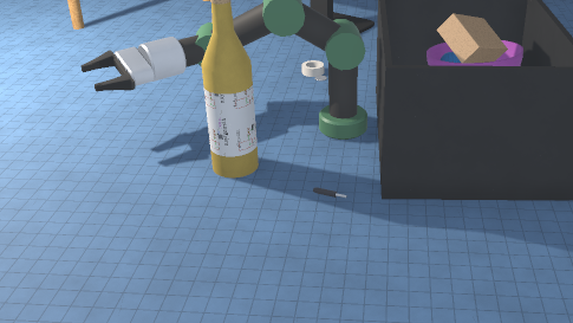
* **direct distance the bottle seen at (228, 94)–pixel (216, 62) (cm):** 5.2
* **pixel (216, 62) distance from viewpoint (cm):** 99.3
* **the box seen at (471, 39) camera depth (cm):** 105.8
